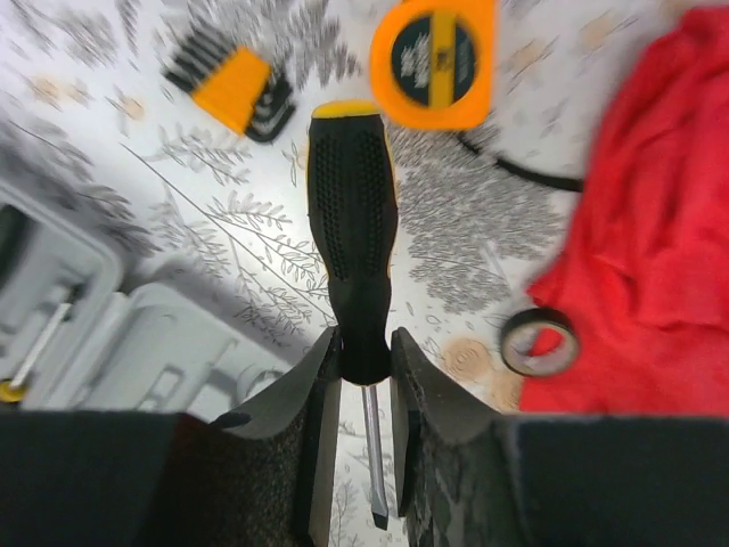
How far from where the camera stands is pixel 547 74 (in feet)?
0.733

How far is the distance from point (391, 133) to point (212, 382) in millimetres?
169

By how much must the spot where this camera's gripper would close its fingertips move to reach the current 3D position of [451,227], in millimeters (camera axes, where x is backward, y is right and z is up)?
(-94, 46, 46)

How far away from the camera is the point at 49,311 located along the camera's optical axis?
0.234 meters

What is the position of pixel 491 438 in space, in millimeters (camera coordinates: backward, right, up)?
(-35, 10, -13)

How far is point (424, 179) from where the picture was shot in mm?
235

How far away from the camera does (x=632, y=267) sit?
23.3 cm

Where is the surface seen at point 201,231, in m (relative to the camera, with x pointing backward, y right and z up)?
(-0.237, -0.089, 0.025)

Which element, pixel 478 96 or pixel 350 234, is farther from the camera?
pixel 478 96

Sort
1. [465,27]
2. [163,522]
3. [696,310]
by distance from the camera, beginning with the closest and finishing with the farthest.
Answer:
[163,522] → [465,27] → [696,310]

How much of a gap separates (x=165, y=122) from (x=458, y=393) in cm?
20.6

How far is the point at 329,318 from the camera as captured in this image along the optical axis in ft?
0.834

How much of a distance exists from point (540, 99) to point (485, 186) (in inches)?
1.99

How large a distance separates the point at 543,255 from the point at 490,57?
0.109 metres

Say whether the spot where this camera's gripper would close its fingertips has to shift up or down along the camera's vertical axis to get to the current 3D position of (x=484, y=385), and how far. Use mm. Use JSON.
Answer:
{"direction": "down", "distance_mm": 47}

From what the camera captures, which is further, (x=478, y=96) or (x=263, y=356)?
(x=263, y=356)

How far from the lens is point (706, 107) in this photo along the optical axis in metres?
0.202

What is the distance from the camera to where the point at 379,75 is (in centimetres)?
20.2

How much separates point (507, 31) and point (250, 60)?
126 millimetres

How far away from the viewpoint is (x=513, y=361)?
0.256 m

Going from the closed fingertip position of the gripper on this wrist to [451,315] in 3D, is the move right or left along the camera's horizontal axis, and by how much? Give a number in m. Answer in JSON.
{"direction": "right", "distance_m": 0.049}

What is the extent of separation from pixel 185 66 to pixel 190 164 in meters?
0.046

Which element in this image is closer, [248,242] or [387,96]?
[387,96]

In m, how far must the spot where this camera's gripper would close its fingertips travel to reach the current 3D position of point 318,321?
0.109

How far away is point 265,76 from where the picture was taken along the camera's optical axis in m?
0.214

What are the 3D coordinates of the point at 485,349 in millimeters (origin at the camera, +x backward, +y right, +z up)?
(-265, 70, -42)

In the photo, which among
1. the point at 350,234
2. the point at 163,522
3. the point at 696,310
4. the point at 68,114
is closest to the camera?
the point at 163,522
